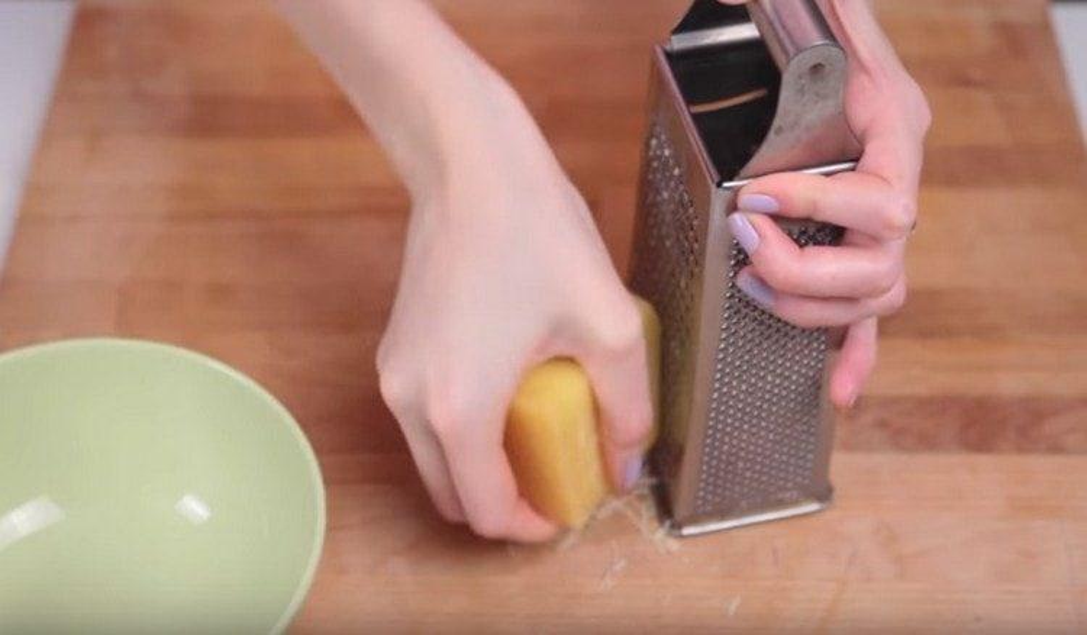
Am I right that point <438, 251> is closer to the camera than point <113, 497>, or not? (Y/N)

Y.

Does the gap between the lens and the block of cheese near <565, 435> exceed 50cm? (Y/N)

Y.

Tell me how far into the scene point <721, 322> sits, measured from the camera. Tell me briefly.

Somewhere near 84.0cm.

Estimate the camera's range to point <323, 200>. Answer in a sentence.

Its depth is about 102.8cm.

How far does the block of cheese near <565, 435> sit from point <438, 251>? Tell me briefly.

Looks like 8.7cm.

